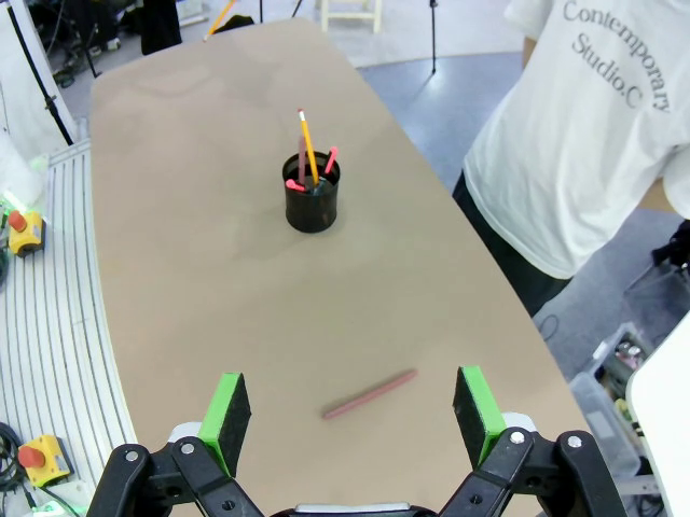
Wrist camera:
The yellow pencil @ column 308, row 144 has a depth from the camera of 20.9 in.
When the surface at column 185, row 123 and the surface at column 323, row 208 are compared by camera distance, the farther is the surface at column 185, row 123.
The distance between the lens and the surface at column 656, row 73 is 13.5 in.
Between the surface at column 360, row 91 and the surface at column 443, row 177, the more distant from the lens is the surface at column 443, row 177.
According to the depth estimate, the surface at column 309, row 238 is 23.7 in from the camera.
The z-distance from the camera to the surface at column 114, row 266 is 21.7 in.
